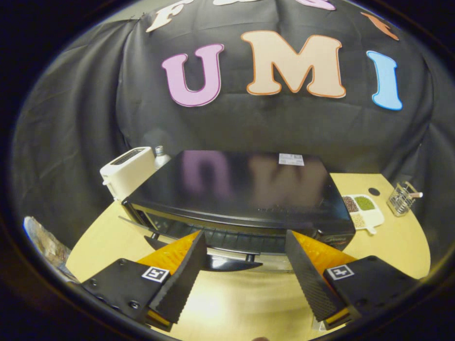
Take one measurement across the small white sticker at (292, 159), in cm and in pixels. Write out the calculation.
Physical size: about 4.9 cm
Endpoints: (278, 158), (303, 160)
Apparent size = sqrt((303 - 278)^2 + (160 - 158)^2) = 25 px
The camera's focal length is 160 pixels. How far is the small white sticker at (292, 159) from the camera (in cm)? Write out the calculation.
Depth = focal length * physical size / apparent size = 160 * 4.9 / 25 = 31.4 cm
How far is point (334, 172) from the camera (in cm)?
64.1
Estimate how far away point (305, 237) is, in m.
0.124
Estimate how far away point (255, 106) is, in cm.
55.0
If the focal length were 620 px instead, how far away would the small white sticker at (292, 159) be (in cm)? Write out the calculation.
Depth = focal length * physical size / apparent size = 620 * 4.9 / 25 = 121.5 cm
